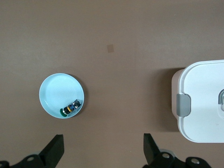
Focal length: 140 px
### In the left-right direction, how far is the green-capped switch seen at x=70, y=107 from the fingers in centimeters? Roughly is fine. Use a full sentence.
The side-to-side move that centers the gripper on the green-capped switch seen at x=70, y=107 is 15 cm to the left.

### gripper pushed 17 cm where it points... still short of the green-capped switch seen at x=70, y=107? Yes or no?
yes

